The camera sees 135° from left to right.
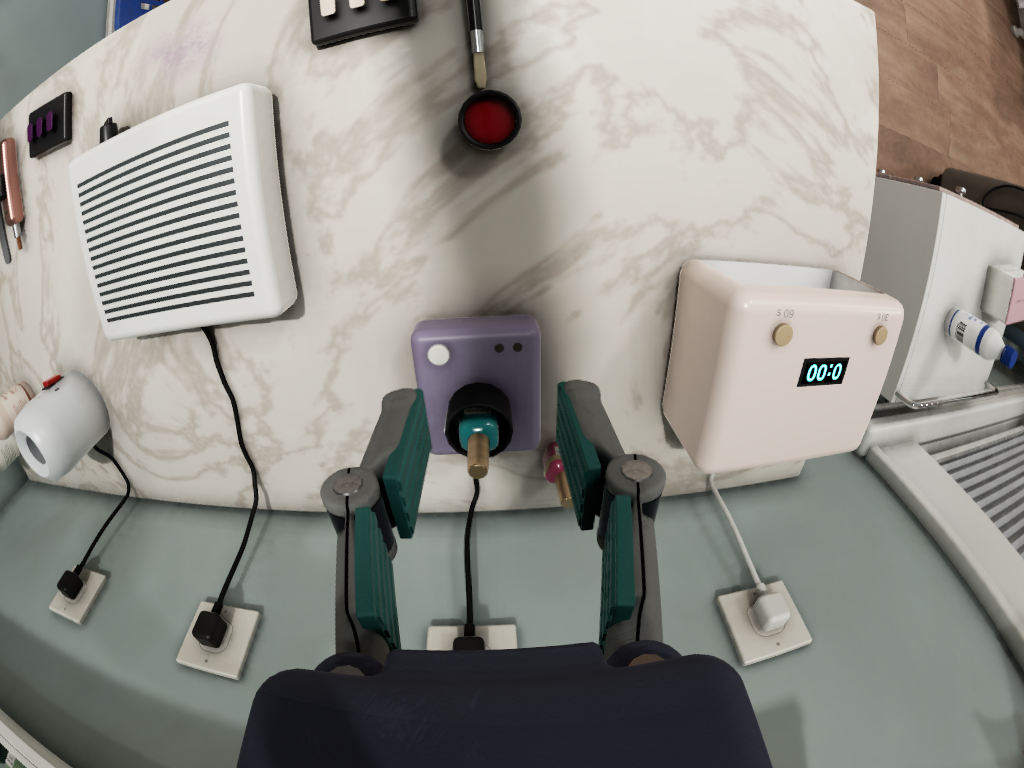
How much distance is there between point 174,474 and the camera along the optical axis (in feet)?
1.538

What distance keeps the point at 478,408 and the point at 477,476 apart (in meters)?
0.064

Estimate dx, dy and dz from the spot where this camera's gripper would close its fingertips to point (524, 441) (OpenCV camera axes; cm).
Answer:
(1.8, 3.6, 26.8)

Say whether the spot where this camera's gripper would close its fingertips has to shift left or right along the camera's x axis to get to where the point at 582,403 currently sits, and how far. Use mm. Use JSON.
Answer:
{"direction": "right", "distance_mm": 27}

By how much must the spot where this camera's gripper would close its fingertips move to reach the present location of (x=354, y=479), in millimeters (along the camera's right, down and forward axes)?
(-32, 6, -36)

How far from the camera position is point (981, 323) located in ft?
1.173

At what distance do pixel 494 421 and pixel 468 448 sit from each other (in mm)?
32

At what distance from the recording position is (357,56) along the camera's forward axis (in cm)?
26.9

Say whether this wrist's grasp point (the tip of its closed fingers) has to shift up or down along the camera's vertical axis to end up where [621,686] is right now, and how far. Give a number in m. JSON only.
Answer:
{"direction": "down", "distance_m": 0.021}

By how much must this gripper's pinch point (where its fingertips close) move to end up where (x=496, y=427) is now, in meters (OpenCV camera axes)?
(-0.006, 0.017, 0.208)

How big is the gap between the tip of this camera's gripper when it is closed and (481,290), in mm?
262

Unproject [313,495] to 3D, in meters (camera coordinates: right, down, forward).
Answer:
(-0.245, 0.138, 0.487)

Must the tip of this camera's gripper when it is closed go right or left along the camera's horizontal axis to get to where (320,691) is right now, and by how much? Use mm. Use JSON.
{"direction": "left", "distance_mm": 19}

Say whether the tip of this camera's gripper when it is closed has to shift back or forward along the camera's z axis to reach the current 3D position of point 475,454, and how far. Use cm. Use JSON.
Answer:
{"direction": "forward", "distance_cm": 17.9}

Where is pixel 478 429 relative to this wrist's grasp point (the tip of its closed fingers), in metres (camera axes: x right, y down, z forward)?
(-0.020, 0.018, 0.203)

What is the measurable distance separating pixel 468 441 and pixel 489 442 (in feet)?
0.055

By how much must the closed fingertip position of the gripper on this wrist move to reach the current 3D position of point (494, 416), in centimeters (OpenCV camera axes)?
(-0.8, 0.9, 21.5)

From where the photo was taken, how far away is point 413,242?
35.3 cm

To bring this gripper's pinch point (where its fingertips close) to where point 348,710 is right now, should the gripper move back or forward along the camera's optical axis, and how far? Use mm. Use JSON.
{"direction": "back", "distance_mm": 94}

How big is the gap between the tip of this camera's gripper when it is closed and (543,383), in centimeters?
29.3
